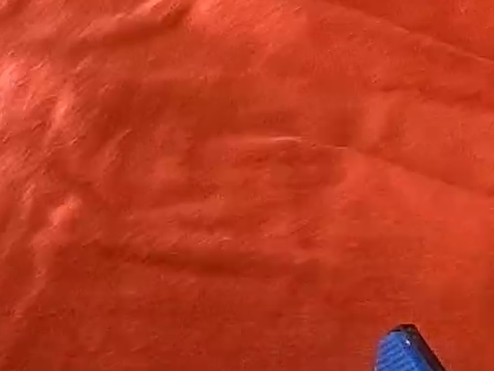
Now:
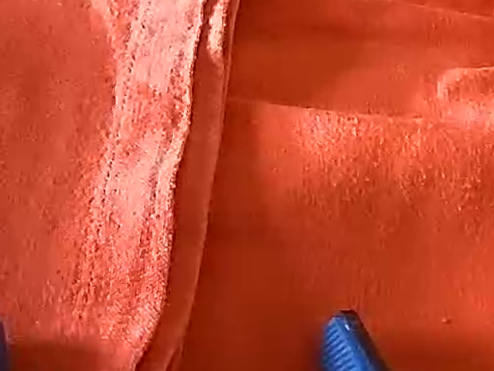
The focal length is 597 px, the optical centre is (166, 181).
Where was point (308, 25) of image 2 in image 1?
[452, 103]
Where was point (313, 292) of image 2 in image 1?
out of view
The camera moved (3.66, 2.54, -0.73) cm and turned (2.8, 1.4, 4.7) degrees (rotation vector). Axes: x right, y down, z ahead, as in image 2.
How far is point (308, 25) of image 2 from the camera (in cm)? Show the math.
Same point in image 1: (452, 103)
Lens distortion: too large to triangulate
Estimated depth ≈ 17.4 cm
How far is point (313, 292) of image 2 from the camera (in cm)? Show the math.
Same point in image 1: out of view, so can't triangulate
Estimated depth ≈ 12.4 cm
